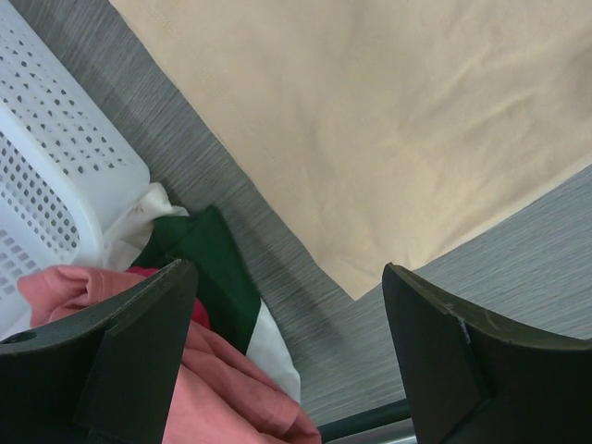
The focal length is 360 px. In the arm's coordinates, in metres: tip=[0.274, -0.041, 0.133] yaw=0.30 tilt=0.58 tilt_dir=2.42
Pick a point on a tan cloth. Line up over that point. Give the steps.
Tan cloth: pixel (393, 125)
Spot straight below the gripper: (345, 189)
Offset right in the picture ≈ 0.028 m
Offset up in the picture ≈ 0.045 m
Picture right, in the arm's axes = (cos(yaw), sin(yaw)) = (cos(0.30), sin(0.30)) = (0.955, 0.296)
Picture up, in the arm's axes = (-sin(yaw), cos(yaw)) = (-0.296, 0.955)
Move = offset right · picture right + offset up · picture up = 0.028 · (0.955, 0.296) + 0.045 · (-0.296, 0.955) = (0.013, 0.051) m
Goal = tip + move = (0.274, -0.041) + (0.013, 0.051) = (0.287, 0.010) m
Length of the move = √(0.013² + 0.051²) = 0.053 m
Lined up before the move (within 0.02 m)? 0.053 ≥ 0.02, so no
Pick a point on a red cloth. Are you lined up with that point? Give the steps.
Red cloth: pixel (227, 401)
Spot straight below the gripper: (345, 189)
Offset right in the picture ≈ -0.053 m
Offset up in the picture ≈ -0.125 m
Picture right, in the arm's axes = (cos(yaw), sin(yaw)) = (cos(0.30), sin(0.30)) = (0.955, 0.296)
Picture up, in the arm's axes = (-sin(yaw), cos(yaw)) = (-0.296, 0.955)
Move = offset right · picture right + offset up · picture up = -0.053 · (0.955, 0.296) + (-0.125) · (-0.296, 0.955) = (-0.014, -0.135) m
Goal = tip + move = (0.274, -0.041) + (-0.014, -0.135) = (0.260, -0.176) m
Length of the move = √((-0.014)² + (-0.135)²) = 0.136 m
Lined up (within 0.02 m)? 0.136 ≥ 0.02, so no
